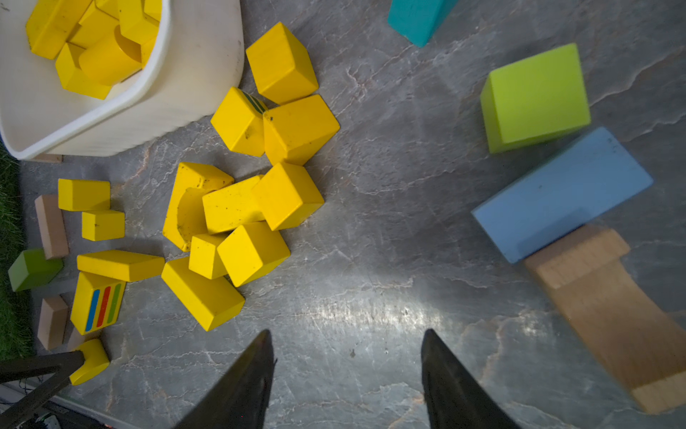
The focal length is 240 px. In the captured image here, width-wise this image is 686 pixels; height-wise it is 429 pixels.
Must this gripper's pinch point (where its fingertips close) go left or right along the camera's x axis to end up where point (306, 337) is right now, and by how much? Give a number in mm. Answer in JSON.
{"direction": "left", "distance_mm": 28}

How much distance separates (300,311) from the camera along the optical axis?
7.05 inches

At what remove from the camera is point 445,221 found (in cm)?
13.9

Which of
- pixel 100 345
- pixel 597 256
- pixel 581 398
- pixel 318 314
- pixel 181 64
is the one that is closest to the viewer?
pixel 597 256

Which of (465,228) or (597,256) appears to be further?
(465,228)

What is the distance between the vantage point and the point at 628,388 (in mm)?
97

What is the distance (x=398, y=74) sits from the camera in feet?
0.48

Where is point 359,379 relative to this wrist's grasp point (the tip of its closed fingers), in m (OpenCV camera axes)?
(0.010, 0.057, 0.067)

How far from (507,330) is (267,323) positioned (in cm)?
16.2

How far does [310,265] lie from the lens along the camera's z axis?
17.5 centimetres

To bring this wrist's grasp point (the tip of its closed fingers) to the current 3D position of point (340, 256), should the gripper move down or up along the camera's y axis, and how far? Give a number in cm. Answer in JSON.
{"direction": "up", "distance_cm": 2.0}

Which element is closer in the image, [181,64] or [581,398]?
[581,398]

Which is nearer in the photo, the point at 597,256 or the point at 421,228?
the point at 597,256

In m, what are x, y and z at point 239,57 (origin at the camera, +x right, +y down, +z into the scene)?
(-0.075, -0.102, 0.174)

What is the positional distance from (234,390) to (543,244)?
133 mm

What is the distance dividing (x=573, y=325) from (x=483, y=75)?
12.2 cm

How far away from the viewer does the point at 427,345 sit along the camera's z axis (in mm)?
129

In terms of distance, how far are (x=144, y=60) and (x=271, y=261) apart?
8.07 inches

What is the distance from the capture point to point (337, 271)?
16.7cm

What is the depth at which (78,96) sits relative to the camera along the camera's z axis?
0.26 metres

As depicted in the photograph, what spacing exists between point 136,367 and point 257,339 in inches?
11.30

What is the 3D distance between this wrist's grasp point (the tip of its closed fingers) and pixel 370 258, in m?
0.07

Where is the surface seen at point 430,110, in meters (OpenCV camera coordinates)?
(0.050, -0.053, 0.140)

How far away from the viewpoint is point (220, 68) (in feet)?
0.54

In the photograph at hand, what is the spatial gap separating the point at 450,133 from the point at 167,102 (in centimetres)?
18.3

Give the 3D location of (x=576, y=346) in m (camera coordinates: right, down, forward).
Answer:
(0.114, 0.063, 0.118)

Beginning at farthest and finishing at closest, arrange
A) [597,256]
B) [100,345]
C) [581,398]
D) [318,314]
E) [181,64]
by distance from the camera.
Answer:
1. [100,345]
2. [318,314]
3. [181,64]
4. [581,398]
5. [597,256]
